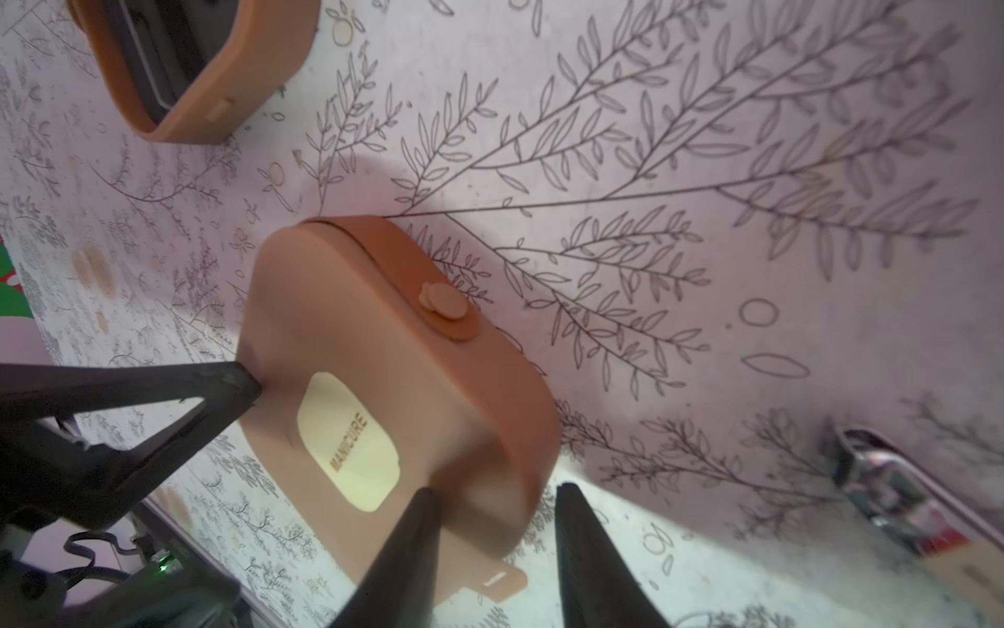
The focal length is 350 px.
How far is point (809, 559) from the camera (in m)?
0.082
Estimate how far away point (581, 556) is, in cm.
7.1
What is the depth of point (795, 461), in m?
0.078
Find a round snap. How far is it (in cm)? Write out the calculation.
Position in the image: (442, 310)
Edge pixels: (421, 289), (467, 310)
Span in the image = √((467 - 421)² + (310 - 289)²) = 51 px
Physical span ≈ 1.3 cm
Depth = focal length × physical span / span in the image = 350 × 1.3 / 51 = 8.9 cm
